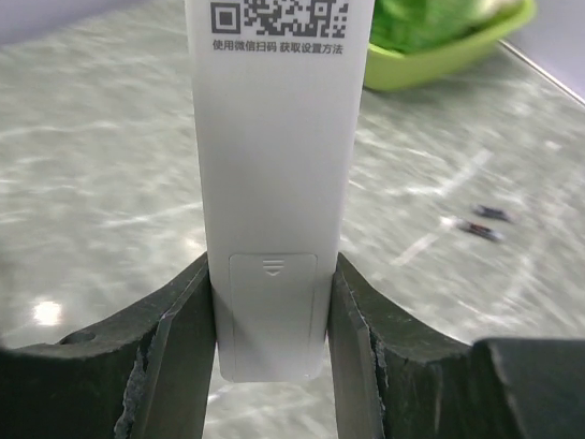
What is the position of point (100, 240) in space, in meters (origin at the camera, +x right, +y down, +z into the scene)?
(-0.186, 0.021, 0.407)

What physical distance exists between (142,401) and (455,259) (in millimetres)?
414

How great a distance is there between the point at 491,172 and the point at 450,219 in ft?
0.303

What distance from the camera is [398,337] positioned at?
0.246 feet

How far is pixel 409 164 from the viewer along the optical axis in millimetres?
488

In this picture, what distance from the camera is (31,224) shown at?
0.409 m

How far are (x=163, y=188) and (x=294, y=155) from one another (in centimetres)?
37.0

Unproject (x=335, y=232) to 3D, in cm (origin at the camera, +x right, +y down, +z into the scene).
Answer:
(1.1, 0.3, 11.3)

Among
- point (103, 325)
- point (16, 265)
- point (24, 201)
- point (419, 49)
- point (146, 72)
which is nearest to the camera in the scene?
point (103, 325)

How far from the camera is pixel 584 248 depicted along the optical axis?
454mm

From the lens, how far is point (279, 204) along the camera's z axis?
106 millimetres

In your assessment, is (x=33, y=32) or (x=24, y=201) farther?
(x=33, y=32)

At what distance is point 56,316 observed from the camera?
1.211 feet

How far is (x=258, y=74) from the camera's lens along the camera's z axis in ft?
0.287

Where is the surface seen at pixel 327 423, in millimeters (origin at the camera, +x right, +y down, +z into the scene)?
(29, 167, 348)

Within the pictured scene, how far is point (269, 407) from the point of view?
34.9cm

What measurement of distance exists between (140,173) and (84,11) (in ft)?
1.007

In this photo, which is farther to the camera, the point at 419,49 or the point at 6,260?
the point at 419,49

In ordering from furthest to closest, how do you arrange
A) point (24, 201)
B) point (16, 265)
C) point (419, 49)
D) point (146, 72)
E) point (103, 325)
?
point (146, 72) > point (419, 49) > point (24, 201) > point (16, 265) > point (103, 325)

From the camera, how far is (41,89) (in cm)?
49.4

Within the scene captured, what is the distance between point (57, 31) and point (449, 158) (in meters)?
0.531
